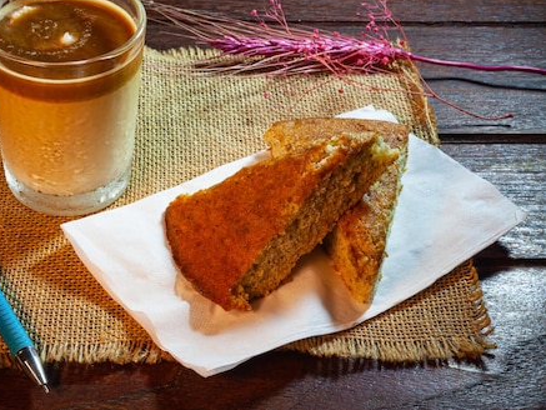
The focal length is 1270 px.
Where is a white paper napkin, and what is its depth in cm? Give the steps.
Location: (314, 288)
Edge pixels: (111, 295), (524, 216)
Size in the image = sqrt((524 - 111)^2 + (295 - 216)^2) = 420 px
Real size: about 21.5 cm
Depth = focal length * real size / size in the image = 1270 * 21.5 / 420 = 65.0 cm
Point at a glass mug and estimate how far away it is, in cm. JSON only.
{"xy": [61, 86], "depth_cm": 62.4}
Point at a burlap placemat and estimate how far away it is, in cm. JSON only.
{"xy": [161, 164], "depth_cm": 72.7}
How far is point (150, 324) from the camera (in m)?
0.621
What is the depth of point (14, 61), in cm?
61.7
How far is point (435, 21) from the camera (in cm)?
84.0
